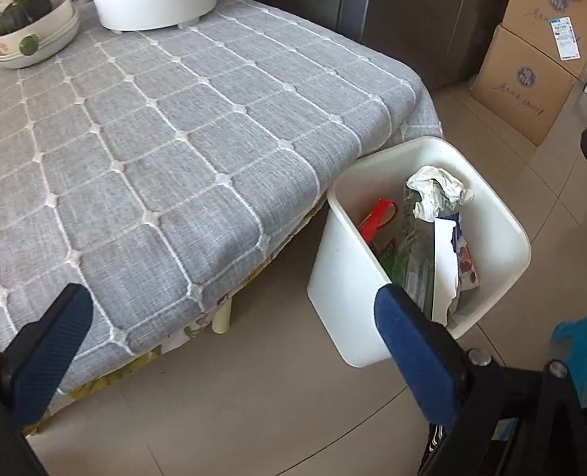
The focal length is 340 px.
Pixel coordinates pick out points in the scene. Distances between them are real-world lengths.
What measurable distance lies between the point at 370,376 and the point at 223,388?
0.234 meters

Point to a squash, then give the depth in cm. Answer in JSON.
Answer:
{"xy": [22, 11], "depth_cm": 29.5}

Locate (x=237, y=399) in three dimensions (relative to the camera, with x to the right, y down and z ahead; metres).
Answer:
(-0.074, 0.249, 0.466)

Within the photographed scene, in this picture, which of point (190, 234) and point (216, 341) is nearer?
point (190, 234)

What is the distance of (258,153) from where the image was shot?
30.0cm

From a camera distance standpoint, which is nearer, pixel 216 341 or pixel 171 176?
pixel 171 176

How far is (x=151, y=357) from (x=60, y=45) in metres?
0.482

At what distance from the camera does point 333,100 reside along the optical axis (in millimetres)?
358

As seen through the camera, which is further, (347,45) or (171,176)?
(347,45)

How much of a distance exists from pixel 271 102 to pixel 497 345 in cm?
61.2

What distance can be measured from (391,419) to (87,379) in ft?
1.489

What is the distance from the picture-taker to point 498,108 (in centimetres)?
96.6

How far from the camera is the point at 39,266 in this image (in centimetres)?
20.5

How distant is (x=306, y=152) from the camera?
12.02 inches

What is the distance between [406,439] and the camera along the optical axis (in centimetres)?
46.0

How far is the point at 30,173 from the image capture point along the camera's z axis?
0.253 meters

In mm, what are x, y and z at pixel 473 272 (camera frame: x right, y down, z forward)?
(257, 55, 428)

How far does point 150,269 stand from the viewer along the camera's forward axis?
0.232 metres

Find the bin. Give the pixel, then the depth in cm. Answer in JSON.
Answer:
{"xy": [339, 279], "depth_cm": 41.2}

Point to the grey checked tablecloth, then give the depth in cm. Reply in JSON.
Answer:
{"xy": [116, 154], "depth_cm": 28.2}
